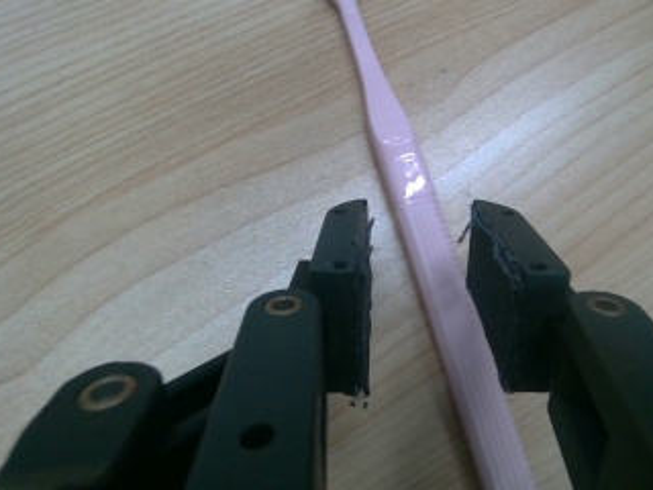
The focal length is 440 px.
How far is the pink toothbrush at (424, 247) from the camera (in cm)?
12.7
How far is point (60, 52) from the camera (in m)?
0.13
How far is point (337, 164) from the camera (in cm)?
13.0
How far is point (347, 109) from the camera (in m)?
0.13
